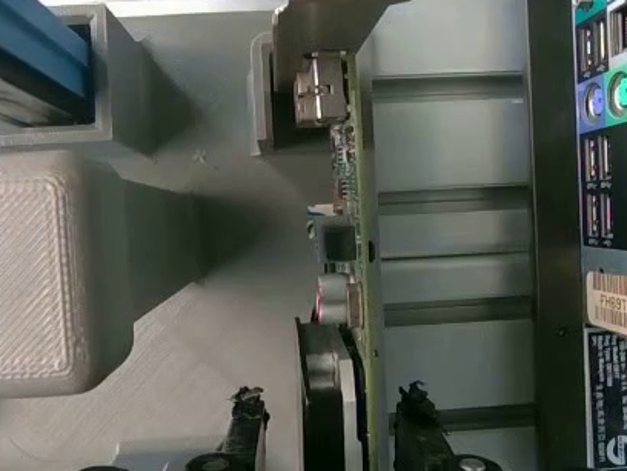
Range to point (x=31, y=40), in millimeters?
128
Check whether the distance from the camera to point (x=587, y=180) is below 110 millimeters.
No.
What distance separates point (x=31, y=40) from point (x=74, y=285), in millimeters?
84
Can you tell how far point (x=68, y=354) is from the camera, in millimeters?
68
the depth at point (x=420, y=190), in millimeters?
217
Could you figure out which of point (x=74, y=285) and point (x=103, y=113) is farther away?
point (x=103, y=113)
Depth to point (x=268, y=328), please. I need it in millimeters.
212
